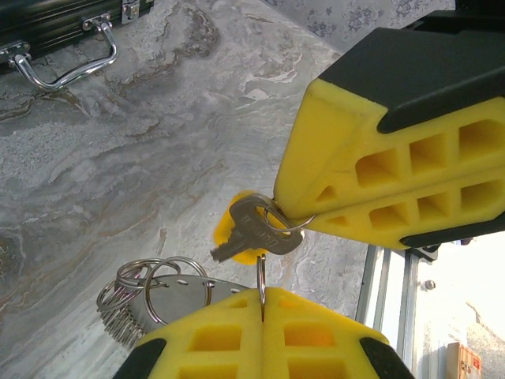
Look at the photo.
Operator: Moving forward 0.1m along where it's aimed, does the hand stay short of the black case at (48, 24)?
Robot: yep
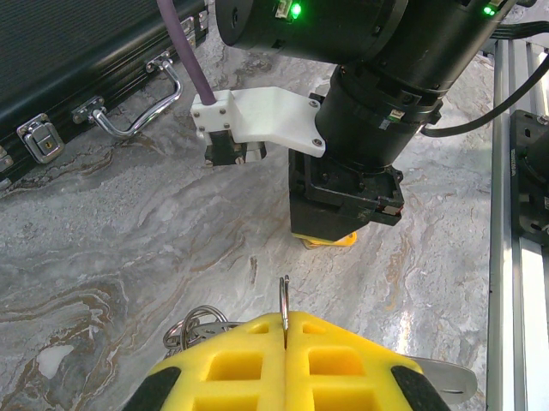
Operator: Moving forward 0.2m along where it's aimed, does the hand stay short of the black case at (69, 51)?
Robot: yep
